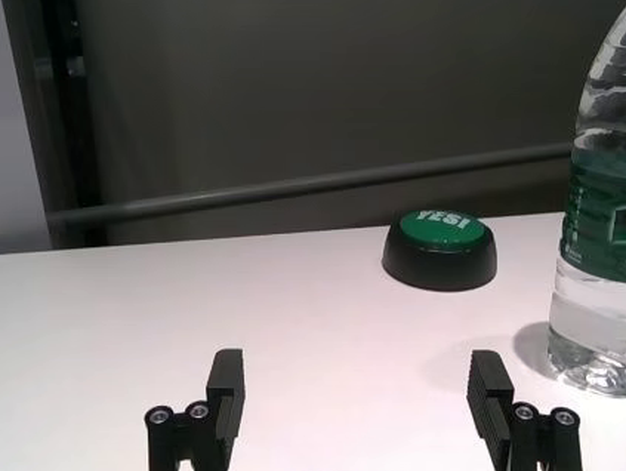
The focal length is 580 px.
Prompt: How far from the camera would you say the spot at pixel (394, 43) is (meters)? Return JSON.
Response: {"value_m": 0.907}

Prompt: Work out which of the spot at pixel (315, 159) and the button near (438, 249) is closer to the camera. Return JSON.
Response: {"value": "button near (438, 249)"}

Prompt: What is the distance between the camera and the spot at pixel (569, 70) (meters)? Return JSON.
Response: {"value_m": 1.026}

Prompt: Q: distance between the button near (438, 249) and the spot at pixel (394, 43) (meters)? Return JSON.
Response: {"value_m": 0.595}

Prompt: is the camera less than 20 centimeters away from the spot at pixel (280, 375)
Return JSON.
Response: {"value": false}

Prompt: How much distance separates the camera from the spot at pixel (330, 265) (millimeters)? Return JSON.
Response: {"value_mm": 449}

